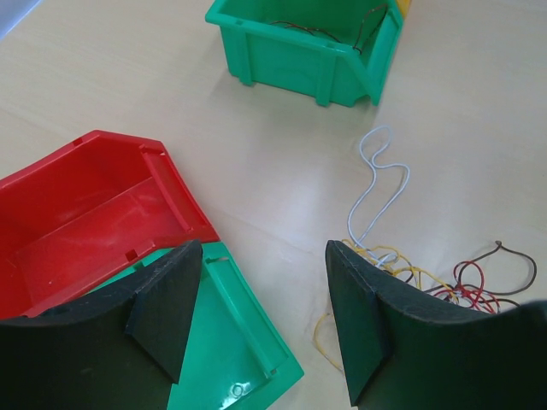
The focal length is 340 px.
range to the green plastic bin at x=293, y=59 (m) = 0.330
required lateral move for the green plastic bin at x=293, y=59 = right
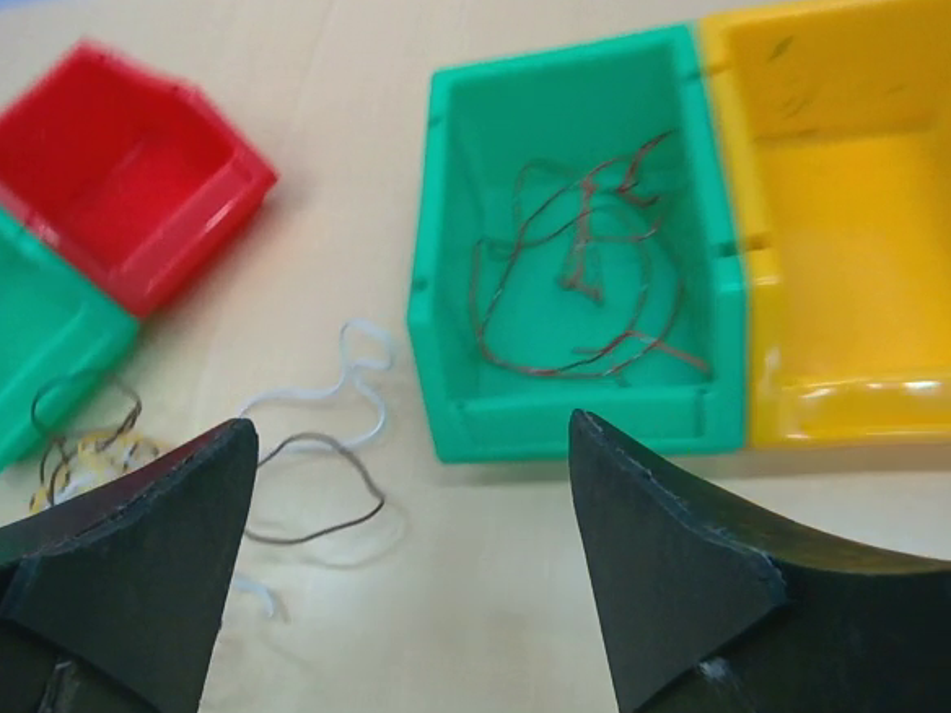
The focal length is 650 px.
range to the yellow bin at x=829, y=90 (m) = 0.292
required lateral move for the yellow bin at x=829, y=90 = right
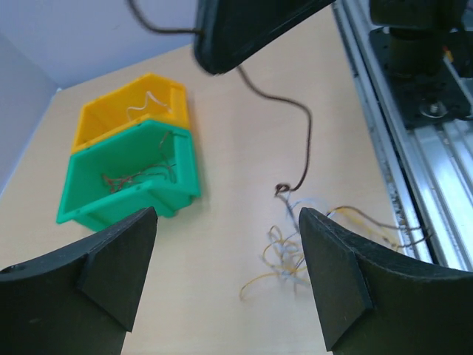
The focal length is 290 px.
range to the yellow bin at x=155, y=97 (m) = 0.502
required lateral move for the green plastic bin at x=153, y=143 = left
